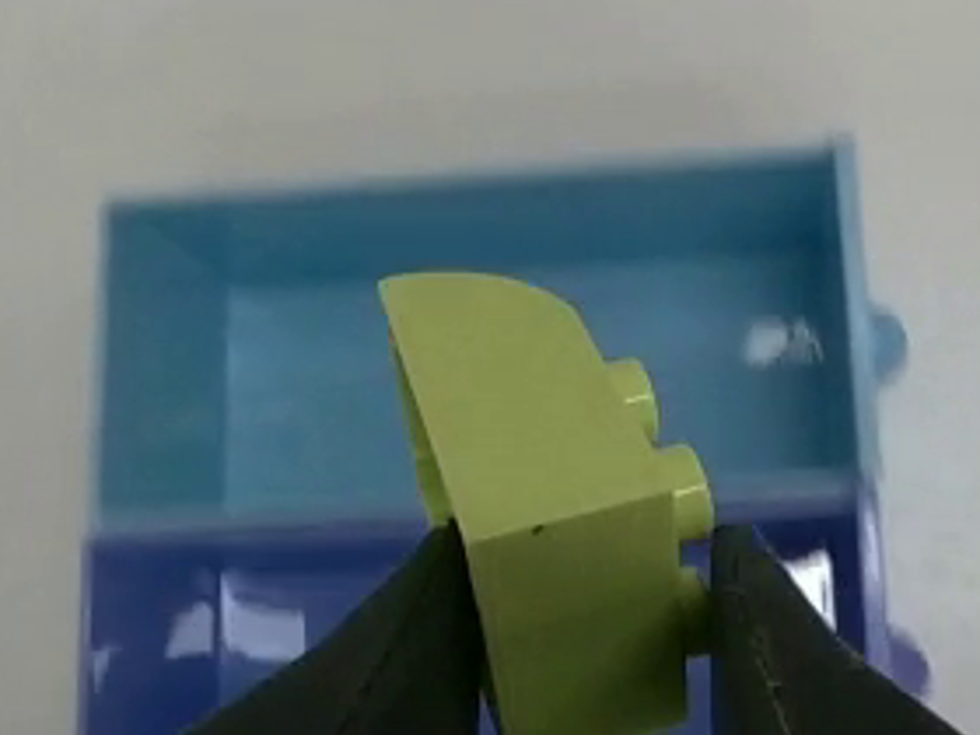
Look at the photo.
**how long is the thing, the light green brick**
Around 0.05 m.

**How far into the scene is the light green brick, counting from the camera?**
Around 0.13 m.

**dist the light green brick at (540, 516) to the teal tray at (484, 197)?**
Around 0.20 m.

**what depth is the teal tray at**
Around 0.32 m.

